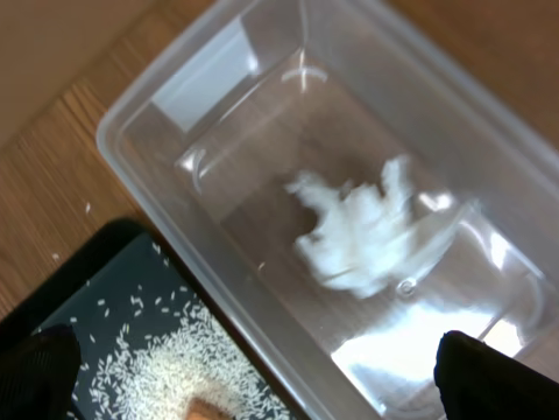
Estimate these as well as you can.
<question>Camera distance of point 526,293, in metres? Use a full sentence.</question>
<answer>The camera sees point 526,293 at a depth of 0.286 metres.</answer>
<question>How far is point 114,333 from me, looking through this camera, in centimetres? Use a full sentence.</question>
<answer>The depth of point 114,333 is 31.4 centimetres.</answer>
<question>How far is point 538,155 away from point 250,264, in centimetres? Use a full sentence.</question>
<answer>distance from point 538,155 to point 250,264 is roughly 20.6 centimetres</answer>
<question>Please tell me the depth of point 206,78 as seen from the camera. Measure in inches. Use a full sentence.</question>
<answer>The camera sees point 206,78 at a depth of 10.8 inches.</answer>
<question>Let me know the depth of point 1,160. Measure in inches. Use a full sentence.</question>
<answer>From the viewpoint of this photo, point 1,160 is 13.8 inches away.</answer>
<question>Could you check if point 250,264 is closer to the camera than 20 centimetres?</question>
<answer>No</answer>
